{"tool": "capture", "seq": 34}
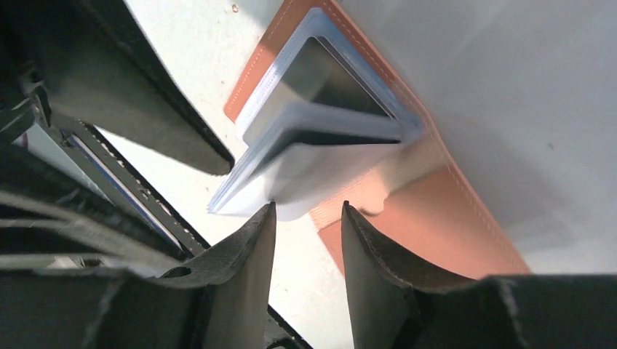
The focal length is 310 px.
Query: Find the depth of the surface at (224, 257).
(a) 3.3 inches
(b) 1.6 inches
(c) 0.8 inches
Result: a
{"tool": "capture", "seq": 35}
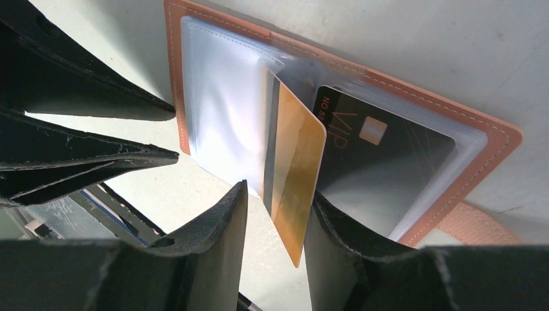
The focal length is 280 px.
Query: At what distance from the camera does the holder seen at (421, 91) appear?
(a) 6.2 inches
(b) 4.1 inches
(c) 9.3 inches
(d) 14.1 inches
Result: b
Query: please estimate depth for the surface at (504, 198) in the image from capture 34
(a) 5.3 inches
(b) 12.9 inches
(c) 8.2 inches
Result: a
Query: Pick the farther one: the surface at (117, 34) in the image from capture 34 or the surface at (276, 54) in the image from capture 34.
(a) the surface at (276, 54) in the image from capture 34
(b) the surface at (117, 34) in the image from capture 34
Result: a
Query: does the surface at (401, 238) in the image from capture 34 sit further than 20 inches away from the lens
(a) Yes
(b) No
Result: b
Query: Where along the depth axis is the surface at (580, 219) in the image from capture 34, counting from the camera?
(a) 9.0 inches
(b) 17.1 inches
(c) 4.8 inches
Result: c
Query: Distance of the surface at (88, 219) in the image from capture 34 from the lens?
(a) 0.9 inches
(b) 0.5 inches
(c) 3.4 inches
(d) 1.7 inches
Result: c
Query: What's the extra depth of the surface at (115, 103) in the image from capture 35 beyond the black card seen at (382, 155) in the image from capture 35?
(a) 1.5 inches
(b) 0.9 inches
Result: a
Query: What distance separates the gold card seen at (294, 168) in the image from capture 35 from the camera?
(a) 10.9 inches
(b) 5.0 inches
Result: b
